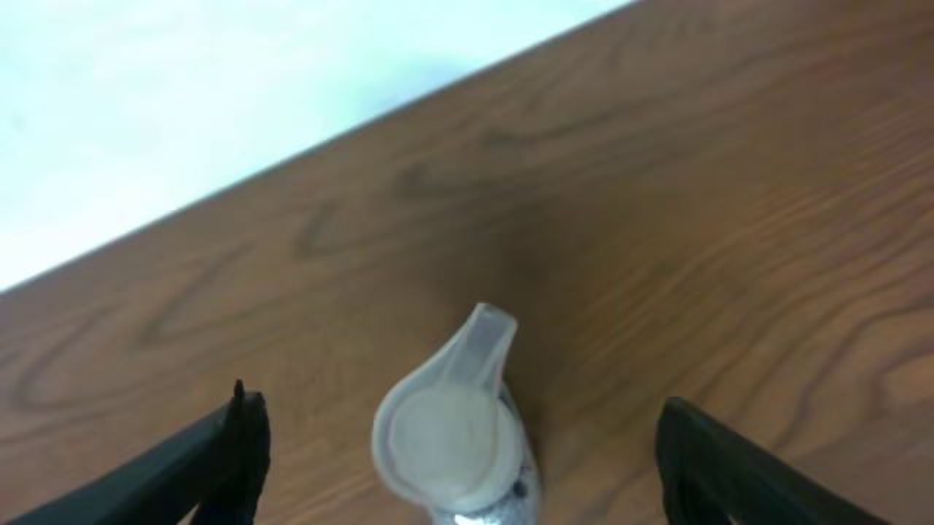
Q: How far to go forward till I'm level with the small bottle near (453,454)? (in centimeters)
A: 3.0 centimeters.
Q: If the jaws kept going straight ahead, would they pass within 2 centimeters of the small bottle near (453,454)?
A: No.
